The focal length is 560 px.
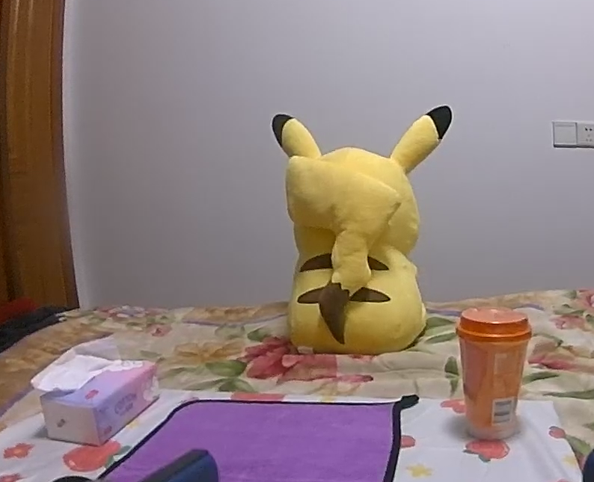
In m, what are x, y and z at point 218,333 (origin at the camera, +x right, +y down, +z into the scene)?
(-0.169, 0.190, 1.152)

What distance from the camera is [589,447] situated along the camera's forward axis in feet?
1.688

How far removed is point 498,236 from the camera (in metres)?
1.841

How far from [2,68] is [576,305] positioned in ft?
4.621

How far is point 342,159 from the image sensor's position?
3.158 feet

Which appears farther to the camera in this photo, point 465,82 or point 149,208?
point 149,208

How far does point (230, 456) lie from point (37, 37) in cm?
203.7

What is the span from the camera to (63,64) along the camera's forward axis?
7.191ft

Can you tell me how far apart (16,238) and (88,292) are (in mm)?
1121

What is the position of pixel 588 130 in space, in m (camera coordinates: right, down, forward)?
(0.988, -0.419, 1.717)

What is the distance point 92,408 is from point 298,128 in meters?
0.703

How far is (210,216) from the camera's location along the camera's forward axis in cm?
209.0

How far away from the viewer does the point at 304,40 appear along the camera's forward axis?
193.4cm

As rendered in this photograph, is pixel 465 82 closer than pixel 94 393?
No

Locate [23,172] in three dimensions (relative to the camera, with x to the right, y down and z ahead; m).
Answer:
(-1.067, -0.295, 1.956)

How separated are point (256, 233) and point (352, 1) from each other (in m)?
0.918

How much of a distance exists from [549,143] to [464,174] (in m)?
0.323

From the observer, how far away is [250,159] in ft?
6.662

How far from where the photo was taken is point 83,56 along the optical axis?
216.2 cm

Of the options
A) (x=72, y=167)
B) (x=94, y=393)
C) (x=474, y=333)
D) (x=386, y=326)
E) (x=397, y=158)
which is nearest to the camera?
(x=474, y=333)

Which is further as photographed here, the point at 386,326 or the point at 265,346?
the point at 265,346

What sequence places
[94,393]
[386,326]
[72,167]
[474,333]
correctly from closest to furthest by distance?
1. [474,333]
2. [94,393]
3. [386,326]
4. [72,167]

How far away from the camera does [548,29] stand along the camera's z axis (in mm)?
1717
